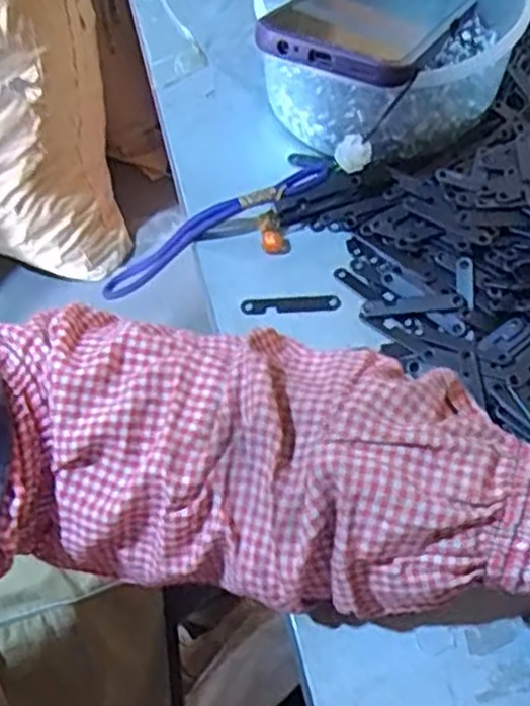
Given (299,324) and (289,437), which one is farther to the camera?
(299,324)

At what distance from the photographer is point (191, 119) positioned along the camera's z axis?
501 mm

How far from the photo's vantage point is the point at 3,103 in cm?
113.5

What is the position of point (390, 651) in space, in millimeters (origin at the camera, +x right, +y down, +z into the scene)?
(54, 130, 325)

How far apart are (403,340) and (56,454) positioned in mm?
193

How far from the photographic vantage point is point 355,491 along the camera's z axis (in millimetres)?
264

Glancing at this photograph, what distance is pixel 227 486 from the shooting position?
295 mm

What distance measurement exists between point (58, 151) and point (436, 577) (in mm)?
1131

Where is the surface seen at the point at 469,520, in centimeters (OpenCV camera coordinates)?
(7.1, 5.9, 26.6)

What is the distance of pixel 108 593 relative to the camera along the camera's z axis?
0.498 m

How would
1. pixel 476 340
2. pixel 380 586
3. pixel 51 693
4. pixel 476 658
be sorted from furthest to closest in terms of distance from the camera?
pixel 51 693 → pixel 476 340 → pixel 476 658 → pixel 380 586

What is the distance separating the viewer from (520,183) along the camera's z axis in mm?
421

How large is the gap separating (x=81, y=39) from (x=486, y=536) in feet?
3.659

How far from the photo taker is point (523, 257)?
406mm

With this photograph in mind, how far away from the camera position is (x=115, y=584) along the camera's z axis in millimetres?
500

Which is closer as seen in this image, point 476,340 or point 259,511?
point 259,511

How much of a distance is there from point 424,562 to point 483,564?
2.1 cm

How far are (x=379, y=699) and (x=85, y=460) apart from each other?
15.9 centimetres

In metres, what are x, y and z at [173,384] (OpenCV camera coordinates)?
(-0.037, 0.013, 0.305)

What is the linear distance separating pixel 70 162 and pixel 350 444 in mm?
1122

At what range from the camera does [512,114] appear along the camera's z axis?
0.460 meters

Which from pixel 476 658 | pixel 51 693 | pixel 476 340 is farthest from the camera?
pixel 51 693

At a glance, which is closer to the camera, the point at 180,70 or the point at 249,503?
the point at 249,503
